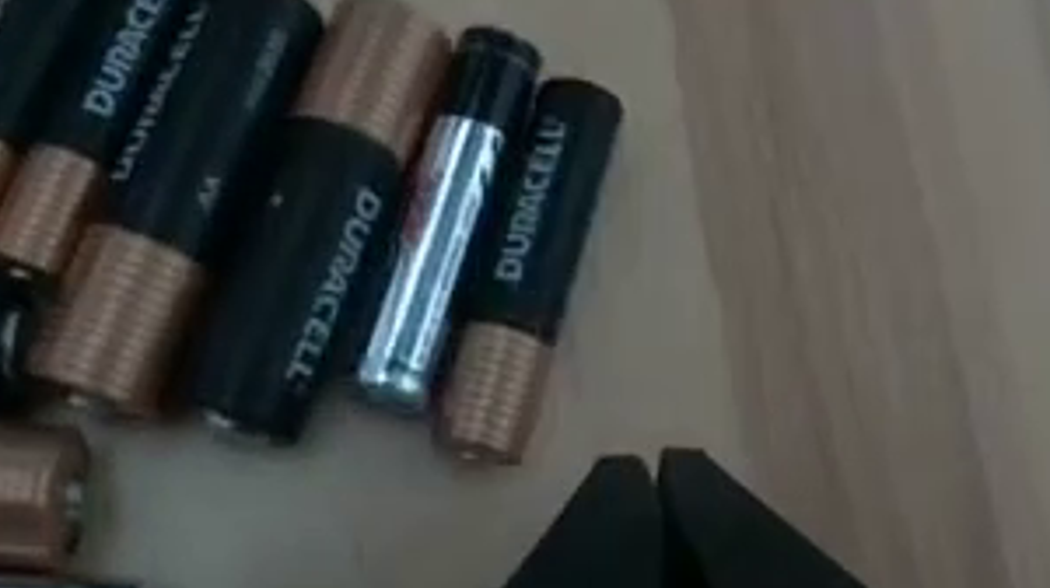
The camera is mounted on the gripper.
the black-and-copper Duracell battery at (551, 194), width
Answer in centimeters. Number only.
1.0
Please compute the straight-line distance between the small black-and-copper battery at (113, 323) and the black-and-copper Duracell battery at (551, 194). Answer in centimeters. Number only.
4.7
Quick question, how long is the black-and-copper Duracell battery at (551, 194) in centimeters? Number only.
4.4
